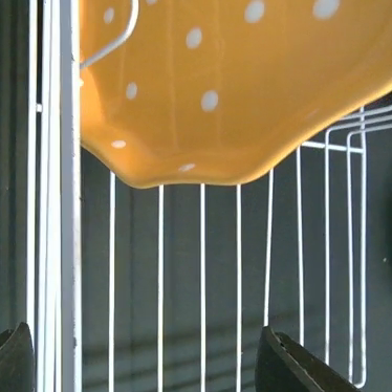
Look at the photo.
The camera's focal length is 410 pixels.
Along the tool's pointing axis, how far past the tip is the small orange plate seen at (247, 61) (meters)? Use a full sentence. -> Only counting the approach direction, the small orange plate seen at (247, 61) is forward of the fingertip plane by 0.070 meters.
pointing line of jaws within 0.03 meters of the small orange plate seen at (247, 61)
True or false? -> false
